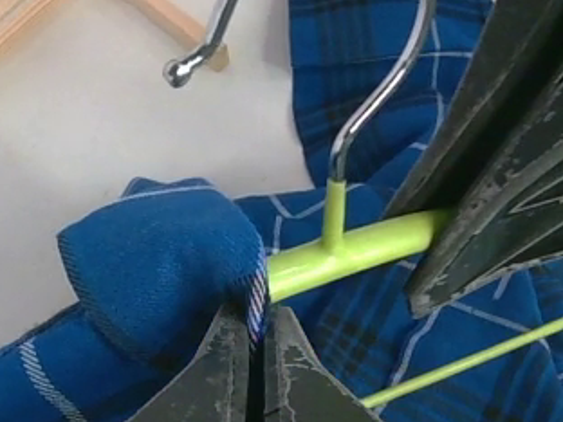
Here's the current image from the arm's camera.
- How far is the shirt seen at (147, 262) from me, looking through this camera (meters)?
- Estimated at 0.139 m.
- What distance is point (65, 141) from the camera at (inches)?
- Around 19.7 in.
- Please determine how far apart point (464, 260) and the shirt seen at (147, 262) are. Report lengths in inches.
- Roughly 3.4 in.
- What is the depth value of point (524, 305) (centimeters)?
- I'd say 36.6 cm.
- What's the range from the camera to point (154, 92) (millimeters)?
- 510 mm.
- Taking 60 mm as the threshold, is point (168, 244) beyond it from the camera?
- Yes
